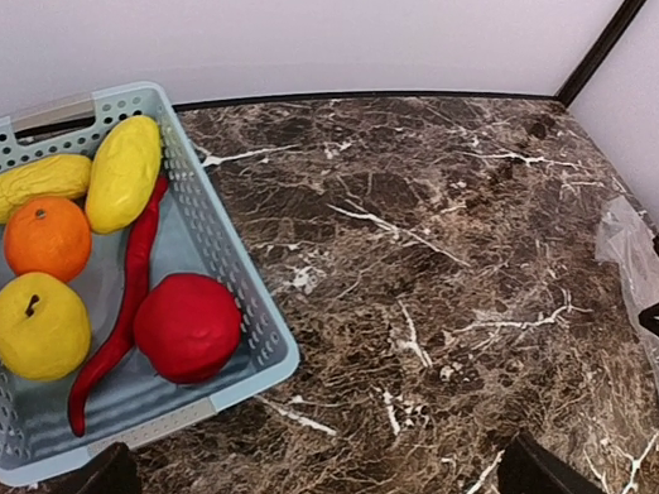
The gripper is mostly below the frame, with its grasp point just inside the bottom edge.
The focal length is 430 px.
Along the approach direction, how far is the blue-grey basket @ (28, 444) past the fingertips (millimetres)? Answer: 101 mm.
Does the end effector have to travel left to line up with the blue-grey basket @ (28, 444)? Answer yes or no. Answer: Yes.
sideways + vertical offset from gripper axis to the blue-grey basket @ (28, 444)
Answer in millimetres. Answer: 210 mm to the left; 149 mm down.
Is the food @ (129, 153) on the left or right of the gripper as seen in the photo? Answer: Left.
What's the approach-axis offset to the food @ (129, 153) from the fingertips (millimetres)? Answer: 272 mm.
